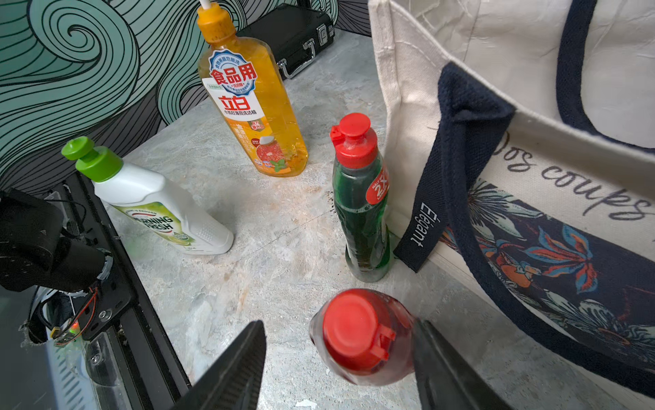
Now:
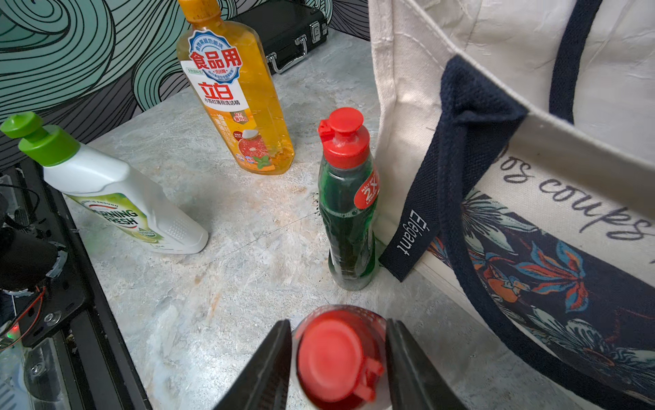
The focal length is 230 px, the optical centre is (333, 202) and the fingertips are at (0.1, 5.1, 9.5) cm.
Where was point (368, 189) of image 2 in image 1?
[379, 185]
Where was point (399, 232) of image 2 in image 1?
[412, 225]
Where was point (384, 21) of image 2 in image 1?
[385, 32]
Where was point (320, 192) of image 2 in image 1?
[334, 190]
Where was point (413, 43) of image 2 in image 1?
[413, 49]
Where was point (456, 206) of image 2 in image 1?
[461, 197]
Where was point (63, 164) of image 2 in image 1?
[111, 179]
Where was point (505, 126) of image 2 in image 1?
[497, 122]
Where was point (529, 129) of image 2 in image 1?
[520, 124]
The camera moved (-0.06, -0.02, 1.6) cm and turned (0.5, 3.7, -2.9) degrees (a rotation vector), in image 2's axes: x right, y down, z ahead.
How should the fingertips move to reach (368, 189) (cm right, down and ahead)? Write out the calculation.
Match in image 1: (379, 185)
Lens distortion: small
With the camera's turn undone = (379, 185) rotated by (-0.5, -3.7, 2.9) degrees = (364, 189)
Shift in x = 364 - 368 = -4 px, too small to triangulate
Depth ~ 15.7 cm
Right of the camera = (x - centre x) * depth / focal length = (368 - 333) * 15.7 / 230 = 2.4 cm
Down from the camera = (y - centre y) * depth / focal length = (189 - 202) * 15.7 / 230 = -0.9 cm
From the fingertips = (right, down, depth) - fingertips = (2.4, -0.9, 15.7) - (0.1, 5.1, 9.5) = (2.3, -6.0, 6.2) cm
Would closing now pinch that exact spot? no
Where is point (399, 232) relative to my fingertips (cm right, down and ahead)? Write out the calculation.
Match in image 1: (412, 225)
Lens distortion: small
With the camera's turn undone = (412, 225) rotated by (-0.5, -3.7, 2.9) degrees = (395, 230)
Shift in x = 395 - 399 = -4 px, too small to triangulate
Depth ~ 24.6 cm
Right of the camera ~ 7.1 cm
Down from the camera ~ 3.0 cm
From the fingertips = (right, down, depth) - fingertips = (7.1, 3.0, 24.6) - (0.1, 5.1, 9.5) = (7.0, -2.1, 15.1) cm
Would closing now pinch that exact spot? no
